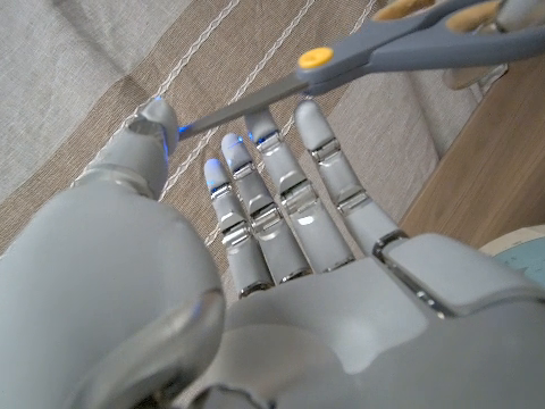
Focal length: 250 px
| camera depth of the scissors @ (362, 51) | 5 inches |
| sensor-to-spot at pixel (207, 133) distance | 18 inches |
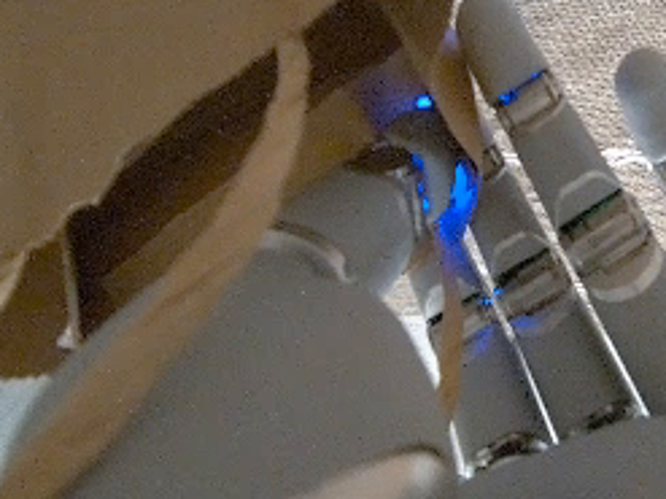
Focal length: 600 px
| camera depth of the spot at pixel (527, 405) | 4 inches |
| sensor-to-spot at pixel (572, 179) distance | 4 inches |
